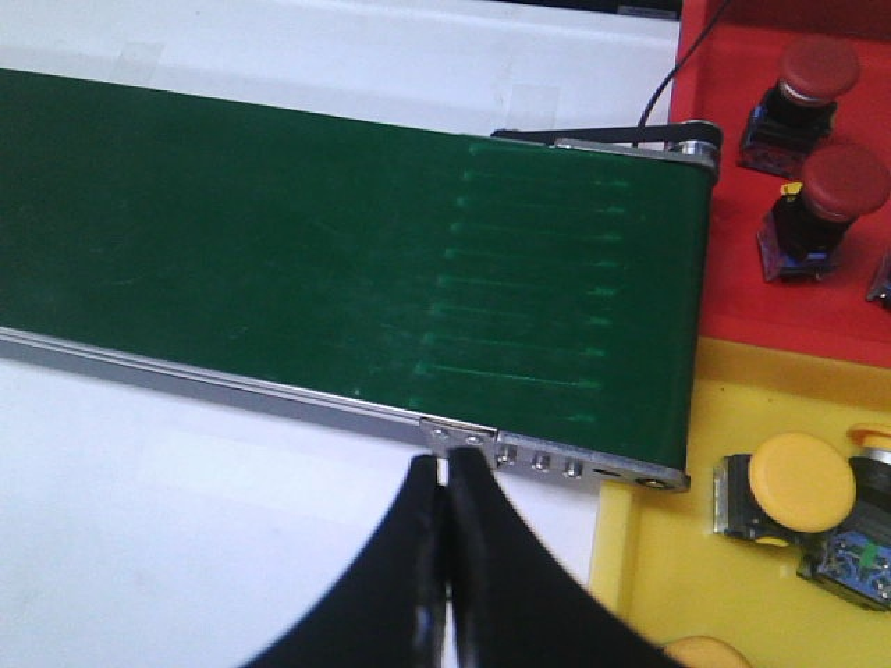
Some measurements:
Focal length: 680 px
- gap fingertips the red pushbutton at x=817, y=66: 31.8 cm.
- L/R of the yellow tray at x=678, y=581 w.r.t. gripper: Right.
- the red tray at x=827, y=319 left or right of hand: Right.
